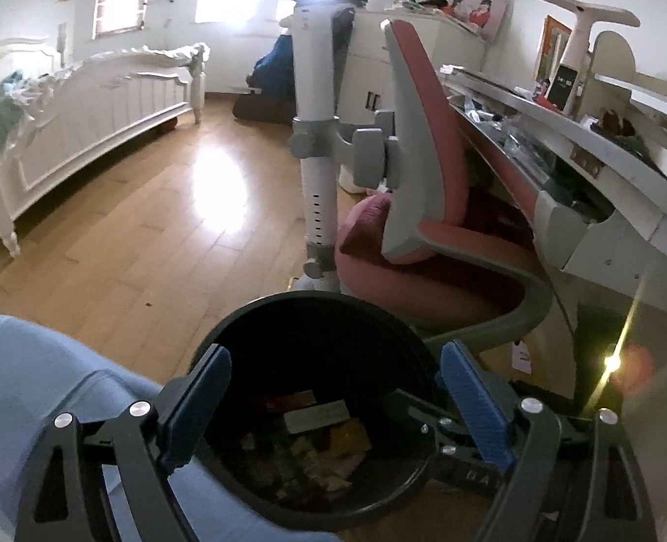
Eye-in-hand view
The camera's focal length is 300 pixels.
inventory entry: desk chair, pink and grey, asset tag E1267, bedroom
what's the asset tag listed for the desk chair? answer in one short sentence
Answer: the desk chair's asset tag is E1267.
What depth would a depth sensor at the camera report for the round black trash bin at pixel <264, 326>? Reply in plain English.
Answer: The distance between the lens and the round black trash bin at pixel <264, 326> is 37.0 cm.
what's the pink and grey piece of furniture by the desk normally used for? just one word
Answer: sitting
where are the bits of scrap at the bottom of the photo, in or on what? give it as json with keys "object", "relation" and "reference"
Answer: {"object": "scraps", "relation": "in", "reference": "black bin"}
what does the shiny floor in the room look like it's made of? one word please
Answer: wood
